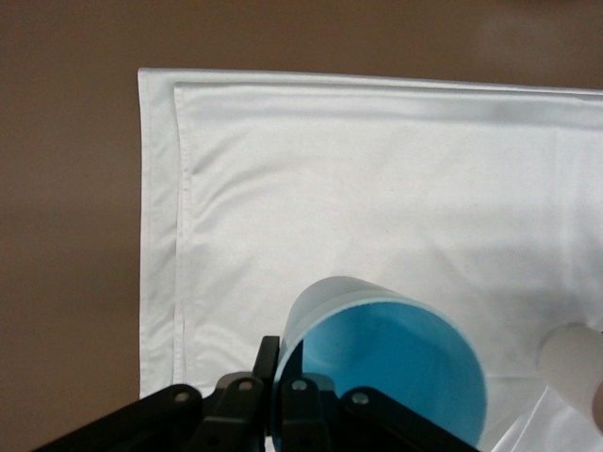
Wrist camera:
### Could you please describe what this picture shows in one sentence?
A black gripper holds the rim of a white cup with a blue interior above a folded white cloth on a brown surface, with another pale, rounded object partly visible at the right edge.

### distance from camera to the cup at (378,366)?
The cup at (378,366) sits 196 millimeters from the camera.

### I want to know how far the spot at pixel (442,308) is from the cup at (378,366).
The distance from the spot at pixel (442,308) to the cup at (378,366) is 273 millimeters.

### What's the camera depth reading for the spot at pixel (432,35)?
Measured from the camera, the spot at pixel (432,35) is 409 millimeters away.

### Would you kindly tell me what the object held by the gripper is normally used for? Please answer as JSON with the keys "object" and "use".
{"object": "cup", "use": "holding drinks"}

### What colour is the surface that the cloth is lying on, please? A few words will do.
A plain brown surface

